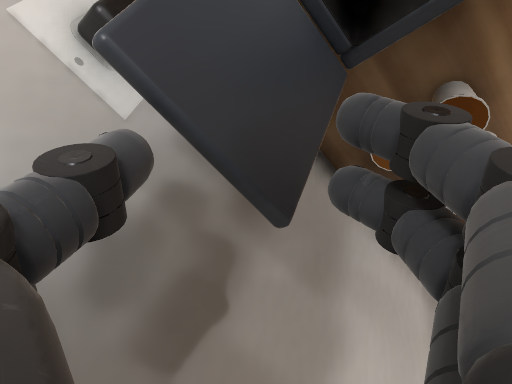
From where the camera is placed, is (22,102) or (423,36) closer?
(22,102)

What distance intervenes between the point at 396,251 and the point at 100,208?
0.100 m

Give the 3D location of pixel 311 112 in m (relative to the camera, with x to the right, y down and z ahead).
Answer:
(0.030, -0.043, 0.208)

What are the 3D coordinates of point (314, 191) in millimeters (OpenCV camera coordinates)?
(57, 0, 375)

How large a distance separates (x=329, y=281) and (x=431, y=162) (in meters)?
0.245

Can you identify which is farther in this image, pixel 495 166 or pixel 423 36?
pixel 423 36

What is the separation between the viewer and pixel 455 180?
0.101 m

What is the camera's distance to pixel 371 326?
14.40 inches

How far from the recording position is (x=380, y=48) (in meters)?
0.240

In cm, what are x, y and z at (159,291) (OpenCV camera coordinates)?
(-5.2, 5.3, 20.6)

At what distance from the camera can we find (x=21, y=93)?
18.7 centimetres

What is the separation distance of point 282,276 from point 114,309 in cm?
13.8

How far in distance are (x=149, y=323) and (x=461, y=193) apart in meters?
0.158

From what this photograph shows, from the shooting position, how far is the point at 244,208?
0.285 metres

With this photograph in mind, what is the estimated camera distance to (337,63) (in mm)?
240

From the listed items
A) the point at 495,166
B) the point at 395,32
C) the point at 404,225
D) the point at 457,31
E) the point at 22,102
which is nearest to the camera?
the point at 495,166

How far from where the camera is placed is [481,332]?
55mm

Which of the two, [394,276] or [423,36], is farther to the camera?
[394,276]

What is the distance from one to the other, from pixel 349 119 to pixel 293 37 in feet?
0.312

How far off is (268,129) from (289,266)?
0.152m

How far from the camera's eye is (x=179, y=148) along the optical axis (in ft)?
0.840

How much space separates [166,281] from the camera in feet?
0.695

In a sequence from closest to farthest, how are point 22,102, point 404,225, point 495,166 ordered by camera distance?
point 495,166 < point 404,225 < point 22,102
